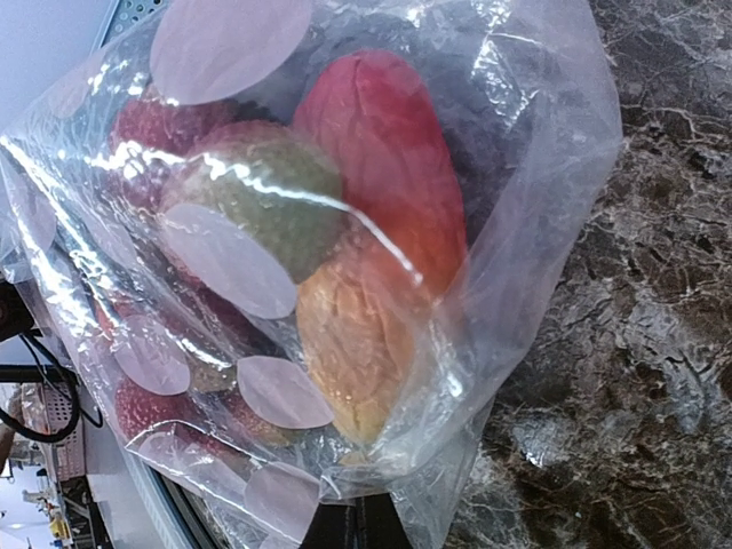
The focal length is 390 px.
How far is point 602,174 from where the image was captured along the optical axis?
0.088m

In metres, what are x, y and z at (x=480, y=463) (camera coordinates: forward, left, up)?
(0.107, -0.039, -0.058)

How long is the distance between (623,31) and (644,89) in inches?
0.83

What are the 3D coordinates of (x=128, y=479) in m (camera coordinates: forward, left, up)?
(0.381, 0.280, -0.252)

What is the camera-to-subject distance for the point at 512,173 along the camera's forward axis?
10.1cm

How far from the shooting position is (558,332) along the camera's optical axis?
9.6 centimetres

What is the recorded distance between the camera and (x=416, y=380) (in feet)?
0.307

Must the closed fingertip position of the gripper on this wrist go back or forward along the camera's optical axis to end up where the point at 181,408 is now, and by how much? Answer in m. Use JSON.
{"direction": "forward", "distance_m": 0.029}

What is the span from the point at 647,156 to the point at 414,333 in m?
0.078

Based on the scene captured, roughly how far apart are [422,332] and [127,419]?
0.115m

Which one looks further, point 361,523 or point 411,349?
point 411,349

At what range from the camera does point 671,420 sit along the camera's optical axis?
0.233 ft

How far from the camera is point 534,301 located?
0.098m

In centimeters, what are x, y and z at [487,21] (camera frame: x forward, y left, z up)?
(10.2, -4.2, 8.1)

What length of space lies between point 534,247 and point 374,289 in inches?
1.77

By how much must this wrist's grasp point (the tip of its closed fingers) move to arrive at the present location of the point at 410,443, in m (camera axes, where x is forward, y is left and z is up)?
(0.003, -0.014, 0.007)

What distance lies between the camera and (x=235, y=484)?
0.122 metres

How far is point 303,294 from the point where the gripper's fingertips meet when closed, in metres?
0.049

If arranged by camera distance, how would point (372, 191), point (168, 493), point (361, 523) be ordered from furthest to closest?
point (168, 493), point (372, 191), point (361, 523)

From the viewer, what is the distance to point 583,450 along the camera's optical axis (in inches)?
3.40

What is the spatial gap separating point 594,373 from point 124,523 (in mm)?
646

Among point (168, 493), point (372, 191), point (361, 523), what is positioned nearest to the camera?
point (361, 523)

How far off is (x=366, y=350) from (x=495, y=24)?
0.106 meters

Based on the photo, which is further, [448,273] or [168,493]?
[168,493]

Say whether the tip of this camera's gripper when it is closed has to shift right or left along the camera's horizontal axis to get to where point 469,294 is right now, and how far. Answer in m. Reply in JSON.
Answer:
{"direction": "right", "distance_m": 0.028}

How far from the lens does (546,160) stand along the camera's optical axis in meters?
0.096

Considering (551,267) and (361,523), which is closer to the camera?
(361,523)
